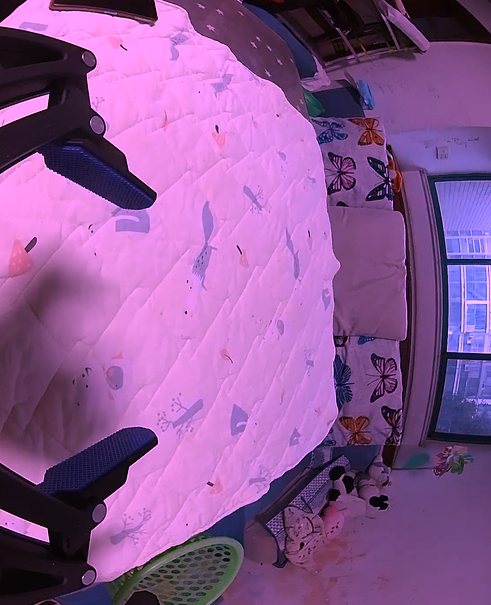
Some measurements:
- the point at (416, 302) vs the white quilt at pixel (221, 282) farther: point at (416, 302)
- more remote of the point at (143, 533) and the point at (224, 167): point at (224, 167)
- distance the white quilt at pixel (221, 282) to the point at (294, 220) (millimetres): 224
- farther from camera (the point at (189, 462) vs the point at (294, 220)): point at (294, 220)
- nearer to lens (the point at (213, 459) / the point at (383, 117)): point at (213, 459)
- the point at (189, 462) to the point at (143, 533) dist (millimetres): 112
